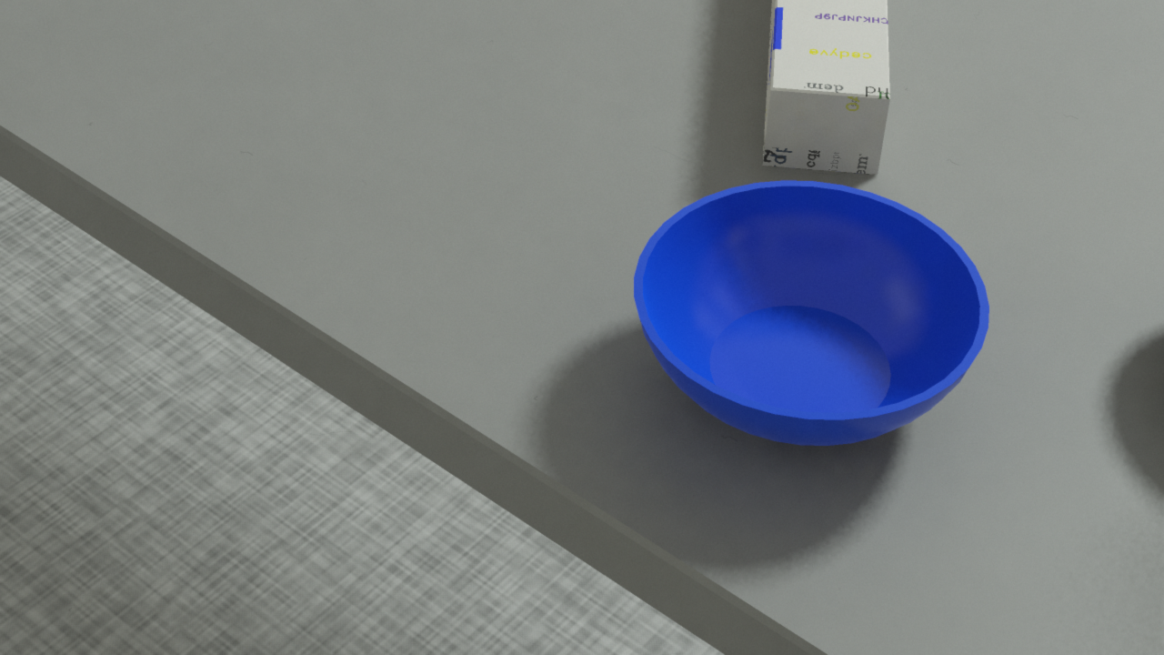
Prompt: How far from the camera would you say pixel (x=239, y=374) is (inches)?
Response: 66.5 in

Prompt: Out of the bowl at pixel (x=809, y=310) and pixel (x=801, y=413), which is closer in?
Response: pixel (x=801, y=413)

Prompt: Distance of pixel (x=798, y=68) from camera < 10 in? Write 1 for yes and 0 for no.
Response: 0

Prompt: what is distance between pixel (x=801, y=413) and the bowl at pixel (x=809, y=310)
Use inches.
Response: 3.6 in

Prompt: For this image, determine the depth of pixel (x=180, y=468). Use inches.
Response: 63.0 in

Prompt: Where along the depth axis is pixel (x=835, y=315), counting from the camera (inches)?
Response: 24.5 in

Prompt: Calculate the distance from pixel (x=744, y=388) to pixel (x=239, y=374). Use inches.
Response: 45.6 in

